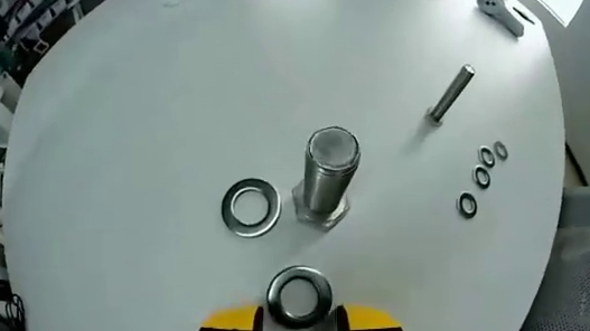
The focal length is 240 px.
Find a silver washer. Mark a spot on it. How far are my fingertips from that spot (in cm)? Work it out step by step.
Where the fingertips would meet: pixel (291, 292), depth ≈ 12.4 cm
Silver washer: pixel (243, 229), depth ≈ 13.8 cm
Ahead = object depth - fingertip depth = 13.8 - 12.4 = 1.4 cm
Right of the fingertips ≈ -2.9 cm
Down from the fingertips ≈ -3.4 cm
Straight-line distance = √(ahead² + right² + down²) = √(1.4² + (-2.9)² + (-3.4)²) = 4.7 cm
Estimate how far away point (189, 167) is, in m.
0.15
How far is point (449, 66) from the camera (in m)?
0.18
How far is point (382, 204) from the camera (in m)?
0.14
